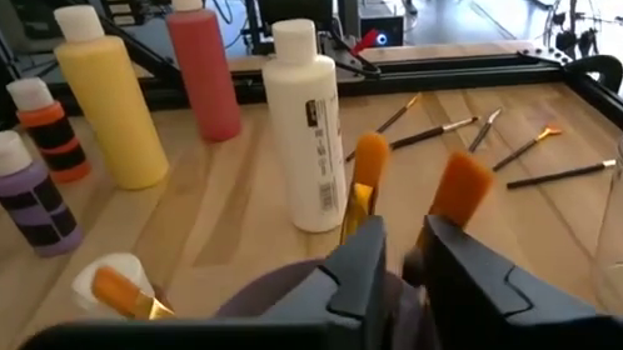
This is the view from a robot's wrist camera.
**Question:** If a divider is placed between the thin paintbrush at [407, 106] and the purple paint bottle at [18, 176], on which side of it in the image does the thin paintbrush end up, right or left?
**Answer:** right

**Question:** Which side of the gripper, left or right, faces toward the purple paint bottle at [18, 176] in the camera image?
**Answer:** left

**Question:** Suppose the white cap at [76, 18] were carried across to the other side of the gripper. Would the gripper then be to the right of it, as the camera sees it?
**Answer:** no

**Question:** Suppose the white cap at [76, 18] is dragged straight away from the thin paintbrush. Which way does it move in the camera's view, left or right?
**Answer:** left

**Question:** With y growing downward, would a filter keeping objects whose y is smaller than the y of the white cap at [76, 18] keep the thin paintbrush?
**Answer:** no

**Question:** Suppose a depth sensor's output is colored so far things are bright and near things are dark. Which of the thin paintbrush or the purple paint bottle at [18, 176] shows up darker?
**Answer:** the purple paint bottle

